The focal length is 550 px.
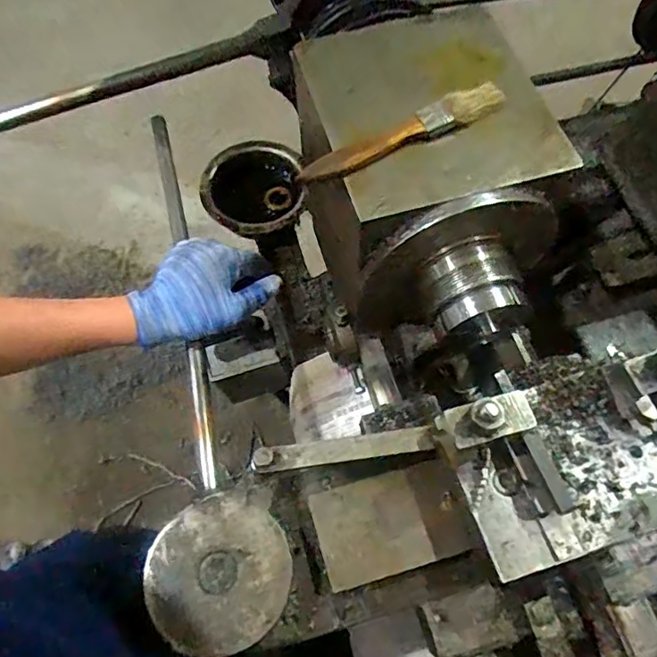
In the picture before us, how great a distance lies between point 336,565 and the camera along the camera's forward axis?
0.386 meters

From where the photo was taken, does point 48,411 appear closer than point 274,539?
No

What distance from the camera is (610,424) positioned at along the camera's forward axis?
384mm

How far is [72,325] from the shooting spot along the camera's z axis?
0.418 metres

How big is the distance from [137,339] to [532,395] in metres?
0.306

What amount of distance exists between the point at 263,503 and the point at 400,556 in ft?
0.341

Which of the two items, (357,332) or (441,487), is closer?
(441,487)

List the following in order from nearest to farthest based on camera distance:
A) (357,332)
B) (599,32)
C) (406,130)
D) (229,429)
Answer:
(406,130) < (357,332) < (599,32) < (229,429)

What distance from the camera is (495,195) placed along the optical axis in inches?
14.05

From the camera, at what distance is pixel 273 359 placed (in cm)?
68.6

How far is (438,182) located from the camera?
0.374m

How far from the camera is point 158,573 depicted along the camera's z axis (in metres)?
0.378

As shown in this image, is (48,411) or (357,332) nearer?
(357,332)

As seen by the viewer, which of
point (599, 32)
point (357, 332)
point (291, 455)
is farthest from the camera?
point (599, 32)

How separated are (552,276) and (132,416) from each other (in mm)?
1091

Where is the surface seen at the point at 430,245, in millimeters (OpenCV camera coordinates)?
(69, -57, 373)

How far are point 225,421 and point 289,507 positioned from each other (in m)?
0.887

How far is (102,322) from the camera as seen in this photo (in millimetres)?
427

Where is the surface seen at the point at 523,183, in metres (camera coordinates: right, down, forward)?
(0.128, -0.095, 0.359)

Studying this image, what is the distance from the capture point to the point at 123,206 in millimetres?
1621

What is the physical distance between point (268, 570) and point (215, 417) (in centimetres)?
92.2

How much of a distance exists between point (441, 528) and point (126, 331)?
283mm

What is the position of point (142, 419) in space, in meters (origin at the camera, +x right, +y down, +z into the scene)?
(-0.471, 0.231, 1.390)
